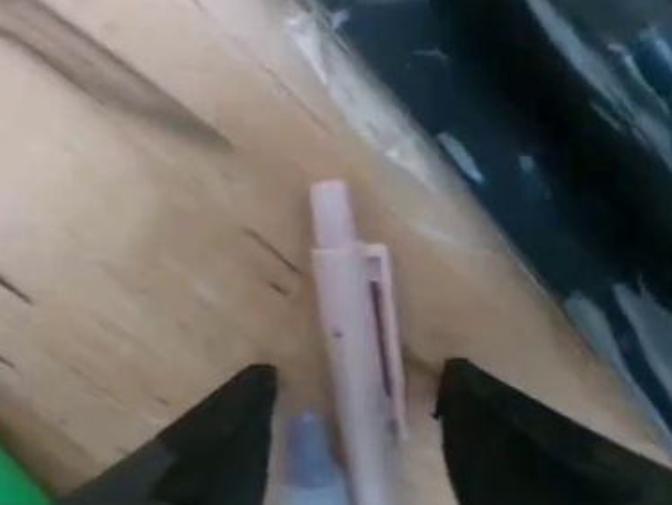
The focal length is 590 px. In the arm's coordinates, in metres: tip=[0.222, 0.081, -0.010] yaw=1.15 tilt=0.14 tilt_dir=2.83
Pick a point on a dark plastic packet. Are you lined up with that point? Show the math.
Dark plastic packet: pixel (608, 81)
Where the gripper would land: (353, 380)
Offset right in the picture: about 0.041 m
Offset up in the picture: about 0.053 m
Picture right, in the arm's axes = (cos(yaw), sin(yaw)) = (cos(1.15), sin(1.15)) = (0.408, 0.913)
Picture up, in the arm's axes = (-sin(yaw), cos(yaw)) = (-0.913, 0.408)
Move = offset right * picture right + offset up * picture up = 0.041 * (0.408, 0.913) + 0.053 * (-0.913, 0.408) = (-0.032, 0.059) m
New position = tip + move = (0.222, 0.081) + (-0.032, 0.059) = (0.190, 0.140) m
Length of the move = sqrt((-0.032)^2 + 0.059^2) = 0.067 m
Lined up (within 0.02 m)? 0.067 >= 0.02, so no
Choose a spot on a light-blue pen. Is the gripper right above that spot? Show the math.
Light-blue pen: pixel (317, 500)
Where the gripper would land: (353, 380)
Offset right in the picture: about -0.006 m
Offset up in the picture: about -0.025 m
Picture right, in the arm's axes = (cos(yaw), sin(yaw)) = (cos(1.15), sin(1.15)) = (0.408, 0.913)
Picture up, in the arm's axes = (-sin(yaw), cos(yaw)) = (-0.913, 0.408)
Move = offset right * picture right + offset up * picture up = -0.006 * (0.408, 0.913) + (-0.025) * (-0.913, 0.408) = (0.020, -0.016) m
New position = tip + move = (0.222, 0.081) + (0.020, -0.016) = (0.242, 0.065) m
Length of the move = sqrt(0.020^2 + (-0.016)^2) = 0.026 m
Lined up (within 0.02 m)? 0.026 >= 0.02, so no
